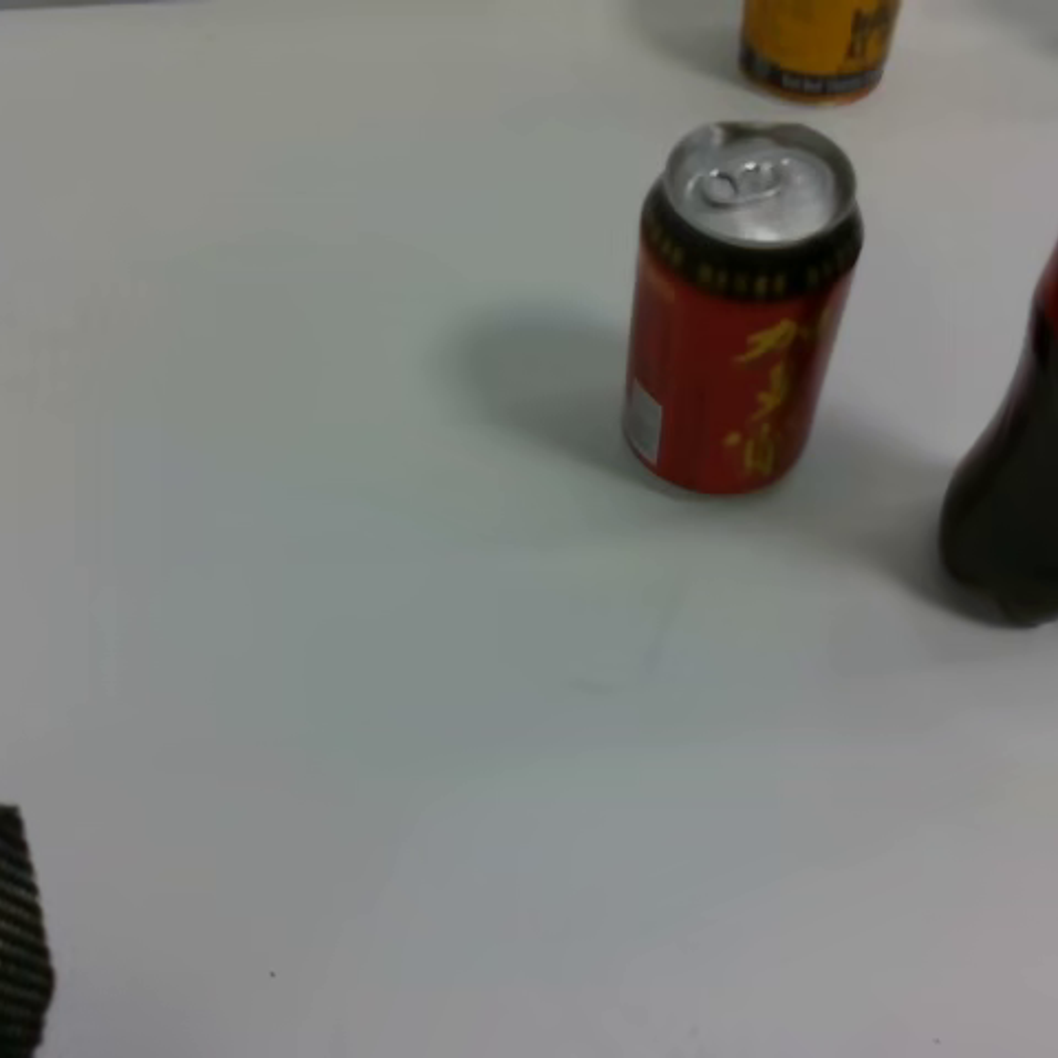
What's your best estimate of how long the can is? Tell me briefly. -> 0.120 metres or so.
How wide must the gripper open to fit around the can? Tell me briefly. -> The can: about 0.061 metres.
depth of the can
Answer in a sentence. -> It's about 0.386 metres away.
